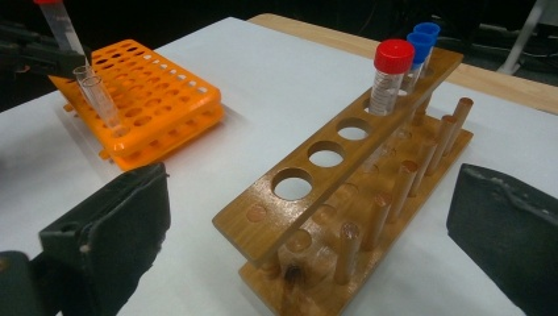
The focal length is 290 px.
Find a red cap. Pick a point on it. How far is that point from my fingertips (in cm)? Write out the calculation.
Where the fingertips would meet: pixel (301, 174), depth: about 11.2 cm
Red cap: pixel (396, 49), depth: about 16.1 cm
Ahead = object depth - fingertip depth = 16.1 - 11.2 = 4.9 cm
Right of the fingertips: about 5.8 cm
Down from the fingertips: about -6.8 cm
Distance = sqrt(ahead^2 + right^2 + down^2) = sqrt(4.9^2 + 5.8^2 + (-6.8)^2) = 10.2 cm
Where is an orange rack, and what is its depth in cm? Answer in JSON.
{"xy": [167, 102], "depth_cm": 29.9}
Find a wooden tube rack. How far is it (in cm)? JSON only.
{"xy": [282, 231], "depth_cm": 13.9}
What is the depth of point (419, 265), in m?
0.204
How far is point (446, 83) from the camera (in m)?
0.357
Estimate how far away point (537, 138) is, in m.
0.277
